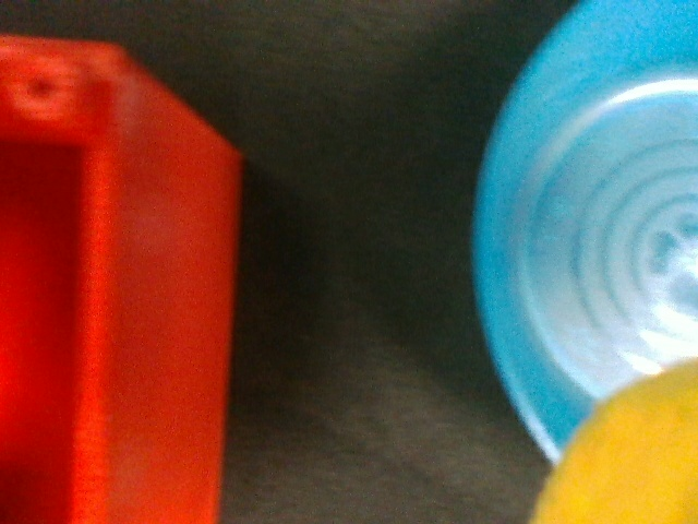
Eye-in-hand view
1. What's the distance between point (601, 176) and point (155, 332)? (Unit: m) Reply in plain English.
About 0.113 m apart.
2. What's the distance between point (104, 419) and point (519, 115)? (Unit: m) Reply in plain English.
About 0.090 m apart.
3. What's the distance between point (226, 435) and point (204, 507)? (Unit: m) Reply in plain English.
About 0.019 m apart.
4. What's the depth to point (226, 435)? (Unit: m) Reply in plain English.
Depth: 0.167 m.
